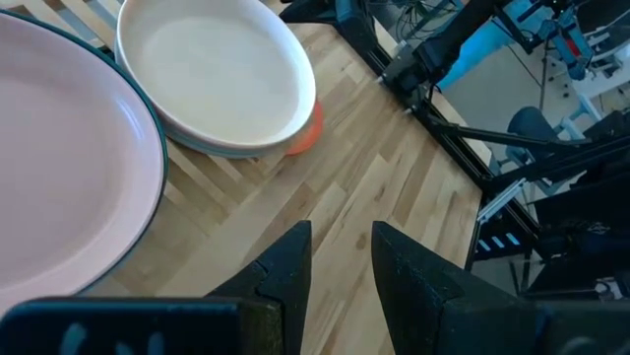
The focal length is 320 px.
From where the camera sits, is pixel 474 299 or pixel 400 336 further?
pixel 400 336

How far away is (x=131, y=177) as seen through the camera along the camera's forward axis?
223 mm

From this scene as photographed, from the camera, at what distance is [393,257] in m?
0.084

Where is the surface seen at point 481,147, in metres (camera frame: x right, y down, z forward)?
(0.484, -0.096, 0.931)

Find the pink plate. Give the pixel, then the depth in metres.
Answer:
(68, 157), 0.221 metres

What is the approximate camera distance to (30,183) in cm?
20.9

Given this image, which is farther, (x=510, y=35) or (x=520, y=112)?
(x=520, y=112)

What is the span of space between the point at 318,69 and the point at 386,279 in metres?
0.651

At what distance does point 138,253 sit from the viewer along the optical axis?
23.8 centimetres

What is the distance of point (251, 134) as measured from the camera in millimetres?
296

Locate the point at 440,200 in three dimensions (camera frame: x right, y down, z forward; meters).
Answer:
(0.293, 0.049, 0.756)

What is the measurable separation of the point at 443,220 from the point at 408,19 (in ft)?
8.040

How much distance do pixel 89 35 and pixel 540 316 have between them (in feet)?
1.217

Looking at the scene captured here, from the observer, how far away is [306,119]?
319mm

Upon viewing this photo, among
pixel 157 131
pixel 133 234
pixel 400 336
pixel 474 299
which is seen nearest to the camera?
pixel 474 299

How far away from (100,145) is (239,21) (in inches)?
7.71

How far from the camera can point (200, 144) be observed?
26.3 cm

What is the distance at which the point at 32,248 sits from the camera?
0.201 meters
